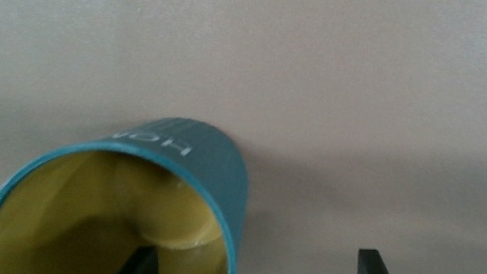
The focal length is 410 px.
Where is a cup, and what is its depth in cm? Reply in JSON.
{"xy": [162, 182], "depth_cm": 22.2}
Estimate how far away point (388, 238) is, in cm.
22.8
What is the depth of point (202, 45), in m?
0.215
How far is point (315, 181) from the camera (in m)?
0.224
